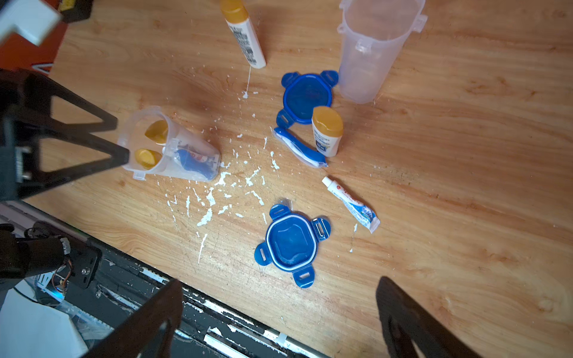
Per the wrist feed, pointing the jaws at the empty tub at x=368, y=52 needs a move up.
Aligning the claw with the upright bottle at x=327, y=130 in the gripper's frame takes 2.0 inches to the right and 1.1 inches up.
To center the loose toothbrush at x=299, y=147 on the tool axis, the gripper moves 1.2 inches to the right and 1.0 inches down.
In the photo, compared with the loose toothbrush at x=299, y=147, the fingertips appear lower.
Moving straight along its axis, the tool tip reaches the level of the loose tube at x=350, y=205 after 7.5 inches.
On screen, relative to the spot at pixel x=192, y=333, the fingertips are higher.
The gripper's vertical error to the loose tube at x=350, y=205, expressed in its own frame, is 3.4 inches down.
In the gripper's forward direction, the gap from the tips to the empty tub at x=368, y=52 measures 7.5 inches.
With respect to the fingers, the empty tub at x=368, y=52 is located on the right.
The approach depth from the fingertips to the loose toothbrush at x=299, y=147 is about 10.3 inches.
